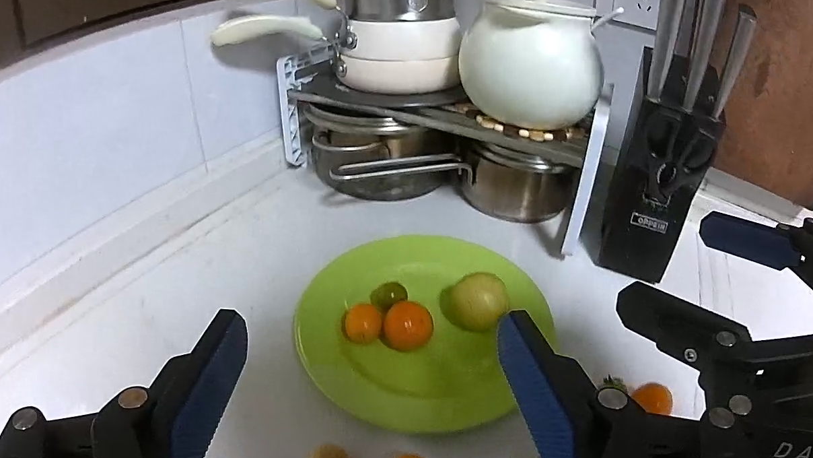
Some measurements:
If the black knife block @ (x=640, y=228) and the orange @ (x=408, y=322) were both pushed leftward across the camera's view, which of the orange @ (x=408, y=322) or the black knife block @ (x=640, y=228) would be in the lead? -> the orange
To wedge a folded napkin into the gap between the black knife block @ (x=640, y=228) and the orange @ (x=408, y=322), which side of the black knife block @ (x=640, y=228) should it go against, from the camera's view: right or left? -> left
